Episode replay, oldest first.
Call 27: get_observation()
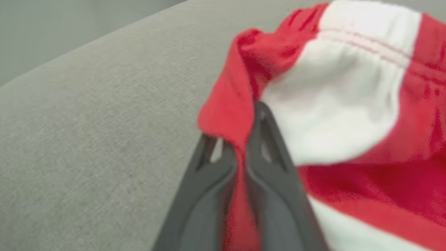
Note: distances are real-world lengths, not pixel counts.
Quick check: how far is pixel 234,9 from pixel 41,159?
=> 11.1 inches
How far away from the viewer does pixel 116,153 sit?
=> 11.9 inches
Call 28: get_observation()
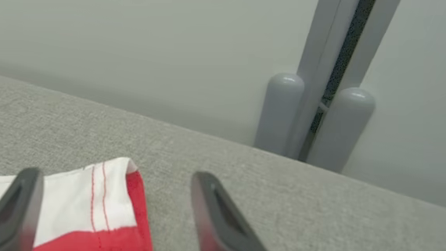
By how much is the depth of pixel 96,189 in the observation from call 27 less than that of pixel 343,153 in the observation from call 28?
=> 8.6 inches
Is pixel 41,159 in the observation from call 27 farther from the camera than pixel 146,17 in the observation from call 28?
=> No
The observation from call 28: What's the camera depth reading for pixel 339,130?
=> 19.0 inches
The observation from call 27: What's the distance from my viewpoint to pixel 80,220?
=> 10.4 inches
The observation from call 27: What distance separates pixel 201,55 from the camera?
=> 15.5 inches
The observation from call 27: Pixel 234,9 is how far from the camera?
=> 18.9 inches
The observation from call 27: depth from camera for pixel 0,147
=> 13.9 inches
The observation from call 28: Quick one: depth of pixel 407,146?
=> 18.6 inches
